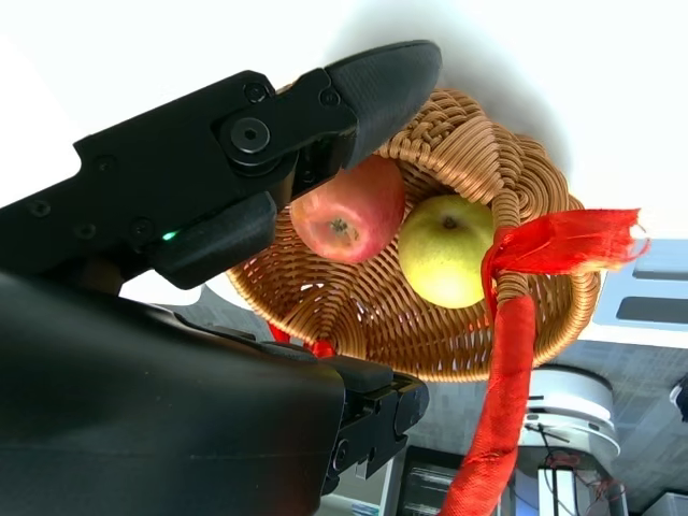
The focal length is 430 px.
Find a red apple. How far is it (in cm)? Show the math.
Position in the image: (347, 219)
Edge pixels: (307, 246), (402, 183)
Span in pixels = √((402 − 307)² + (246 − 183)²) = 114 px
Real span ≈ 5.9 cm
Distance = focal length × real span ÷ span in pixels = 430 × 5.9 ÷ 114 = 22.3 cm
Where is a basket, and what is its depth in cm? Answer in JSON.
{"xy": [361, 306], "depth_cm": 28.6}
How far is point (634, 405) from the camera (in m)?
1.372
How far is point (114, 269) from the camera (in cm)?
7.2
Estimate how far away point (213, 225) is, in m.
0.077
